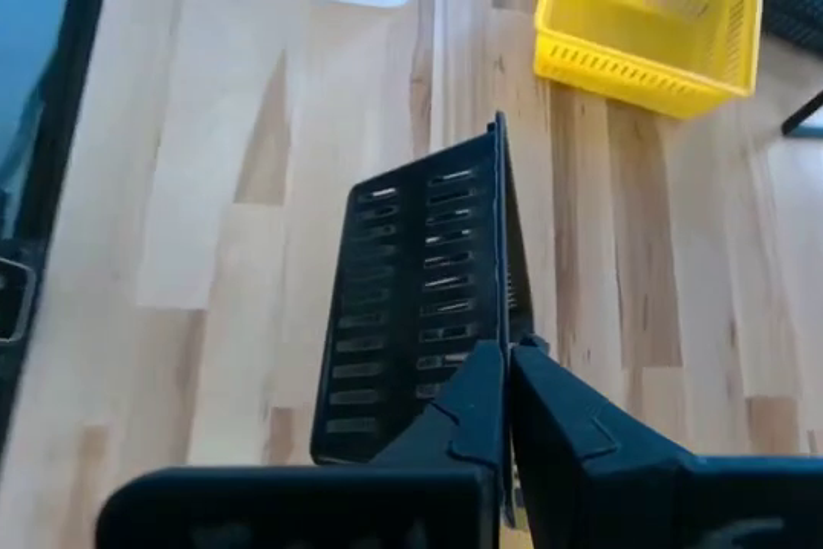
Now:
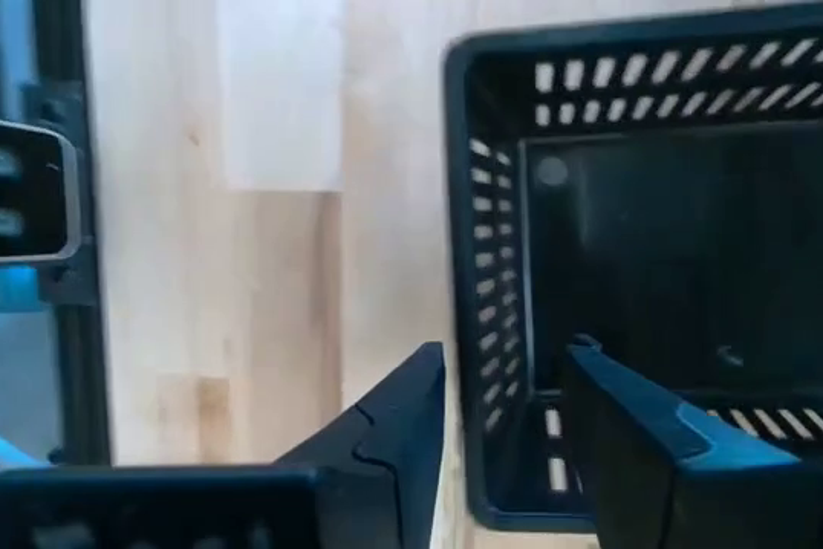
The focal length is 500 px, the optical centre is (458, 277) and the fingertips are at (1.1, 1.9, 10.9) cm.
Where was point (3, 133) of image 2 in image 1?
[1, 266]
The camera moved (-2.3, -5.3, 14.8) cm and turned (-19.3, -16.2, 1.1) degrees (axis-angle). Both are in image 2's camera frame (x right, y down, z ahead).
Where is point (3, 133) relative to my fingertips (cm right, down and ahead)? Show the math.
Match in image 1: (1, 266)
Lens distortion: small
Corrected for the turn = (1, 266) rotated by (19.3, 16.2, -1.1) degrees = (193, 114)
Disparity in x = 193 - 3 = 190 px
Pixels from centre = 193 - 458 = -265 px
Depth = (focal length * move right - pixels from centre * move ahead) / disparity = (500 * (-2.3) - (-265) * 14.8) / 190 = (-1150 - (-3922)) / 190 = 2772 / 190 = 14.6 cm
Right of the camera ≈ -13.5 cm
Down from the camera ≈ -4.3 cm
From the fingertips = (right, down, depth) - fingertips = (-13.5, -4.3, 14.6) - (1.1, 1.9, 10.9) = (-14.6, -6.2, 3.7) cm
Between the fingers? no
